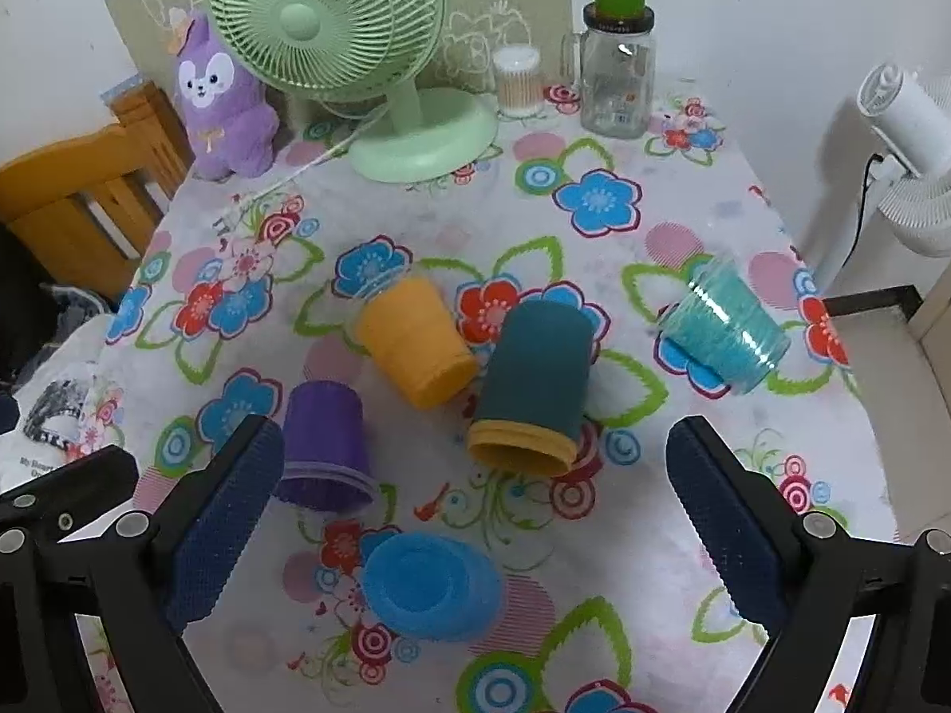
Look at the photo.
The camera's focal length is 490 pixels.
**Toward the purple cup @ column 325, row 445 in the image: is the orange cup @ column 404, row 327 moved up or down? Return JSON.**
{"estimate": "down"}

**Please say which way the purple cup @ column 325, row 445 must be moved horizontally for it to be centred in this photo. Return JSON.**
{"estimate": "right"}

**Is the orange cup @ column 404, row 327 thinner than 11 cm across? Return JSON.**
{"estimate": true}

